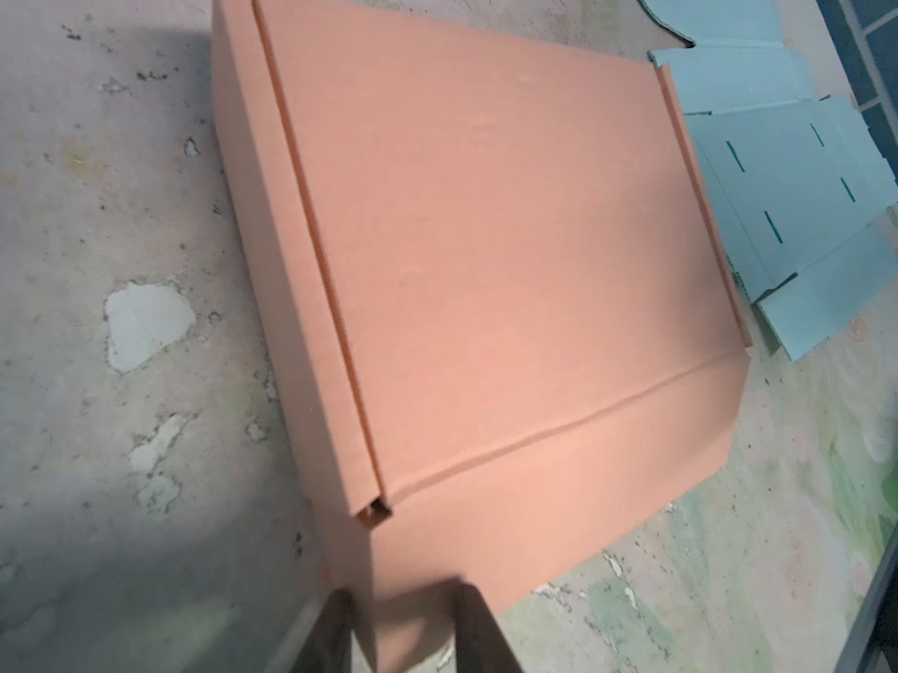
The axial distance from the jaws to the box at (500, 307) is 29 mm.
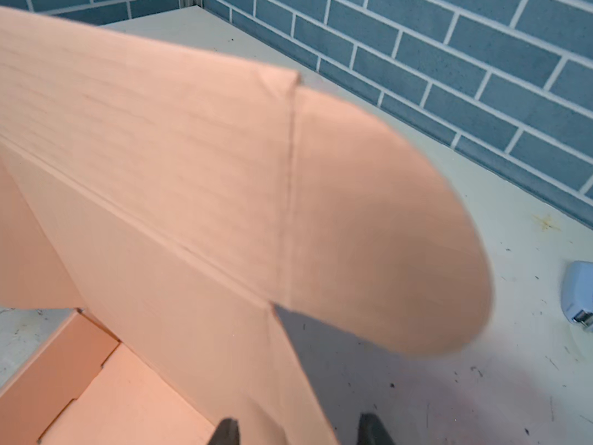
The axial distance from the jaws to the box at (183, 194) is 11 mm.
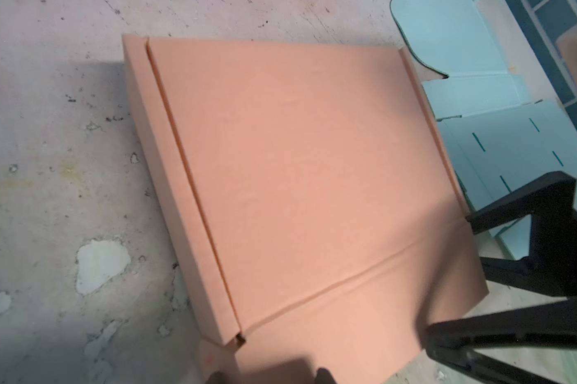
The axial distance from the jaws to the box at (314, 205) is 40 mm.
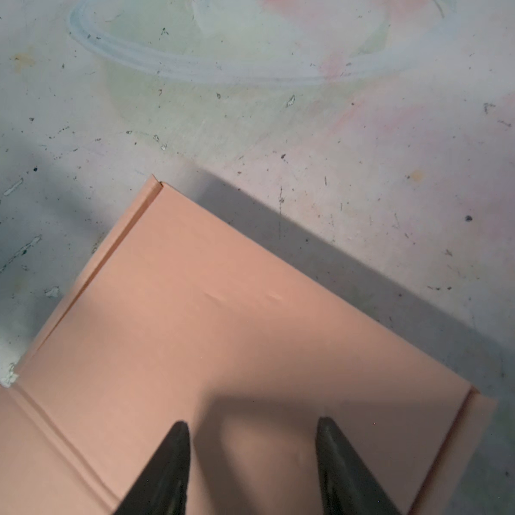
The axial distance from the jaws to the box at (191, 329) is 29 mm.
